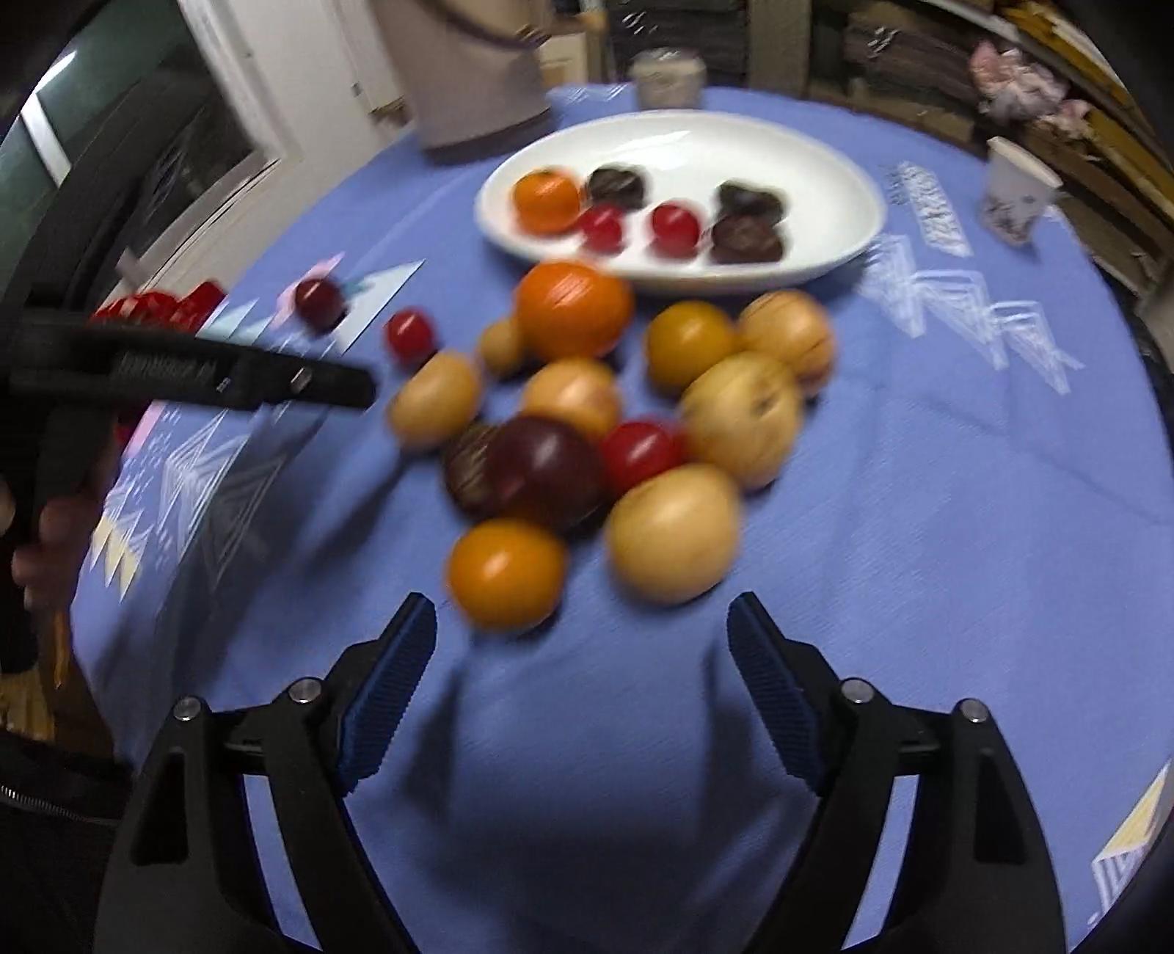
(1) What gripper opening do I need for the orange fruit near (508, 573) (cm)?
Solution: 4 centimetres
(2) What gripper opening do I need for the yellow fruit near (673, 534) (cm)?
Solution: 5 centimetres
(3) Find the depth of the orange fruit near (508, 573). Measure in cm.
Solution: 13 centimetres
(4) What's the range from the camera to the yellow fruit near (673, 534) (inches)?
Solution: 5 inches
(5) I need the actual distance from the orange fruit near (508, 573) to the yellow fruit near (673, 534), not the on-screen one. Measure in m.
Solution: 0.05 metres
